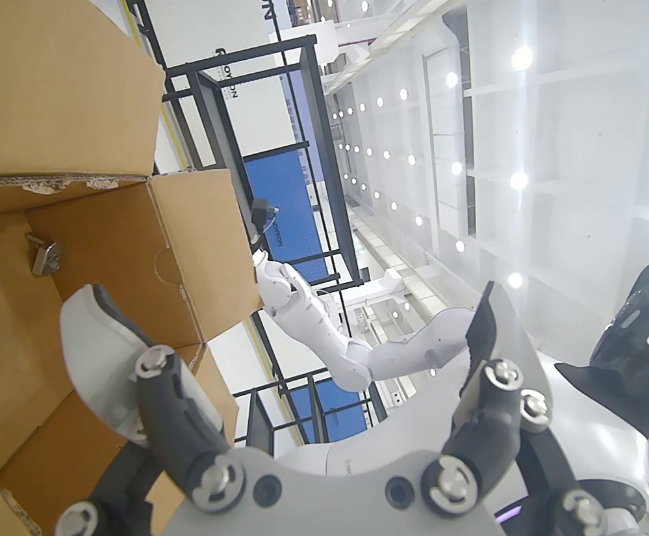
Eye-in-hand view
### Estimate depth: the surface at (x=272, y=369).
Somewhere near 378.0 centimetres.

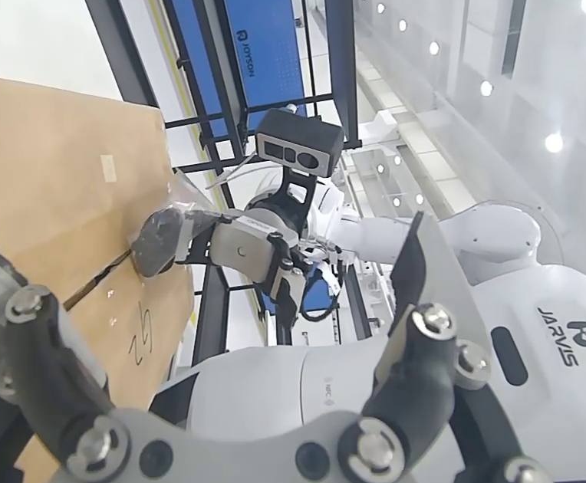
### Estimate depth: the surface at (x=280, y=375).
Somewhere near 58.2 centimetres.

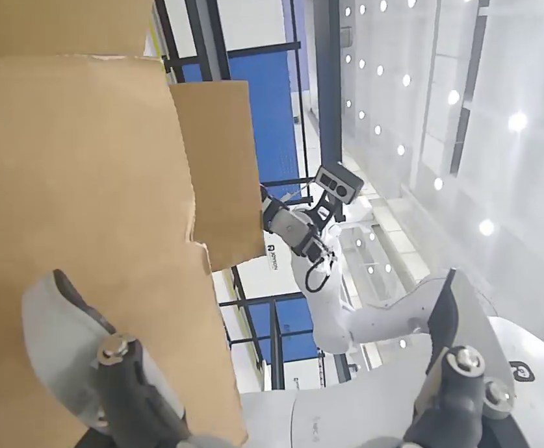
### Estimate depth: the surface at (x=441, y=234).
Somewhere near 584.6 centimetres.

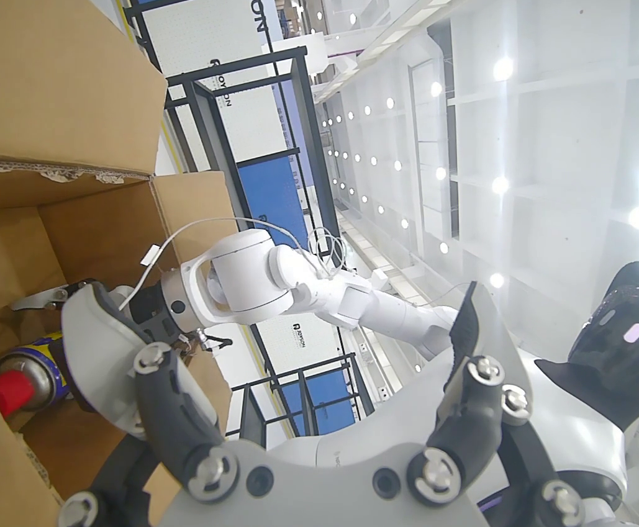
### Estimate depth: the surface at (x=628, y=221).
Somewhere near 369.7 centimetres.

